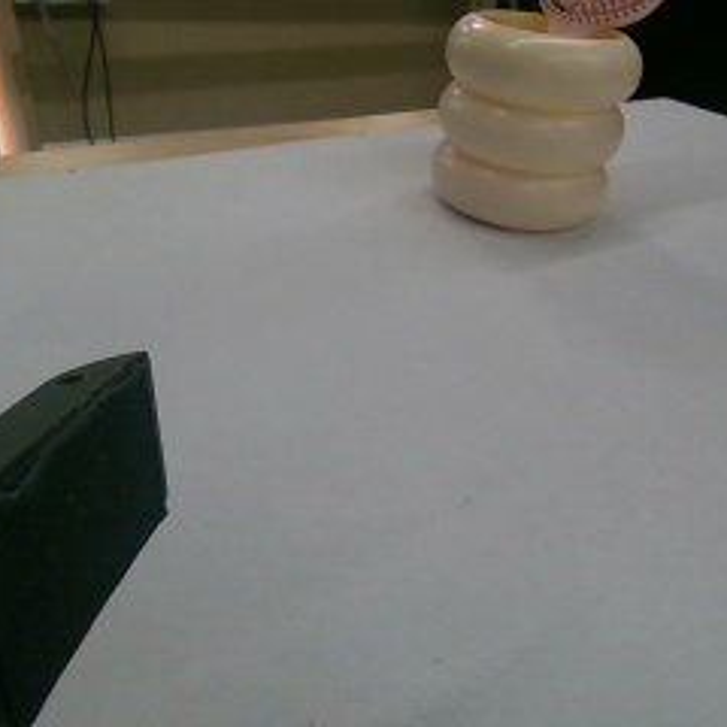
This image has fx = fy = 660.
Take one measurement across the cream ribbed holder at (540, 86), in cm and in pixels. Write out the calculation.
True size ≈ 9.9 cm
Edges: (440, 101), (620, 142)
Apparent size = √((620 - 440)² + (142 - 101)²) = 185 px
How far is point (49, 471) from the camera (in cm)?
6.7
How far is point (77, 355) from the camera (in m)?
0.238
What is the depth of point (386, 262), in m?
0.325
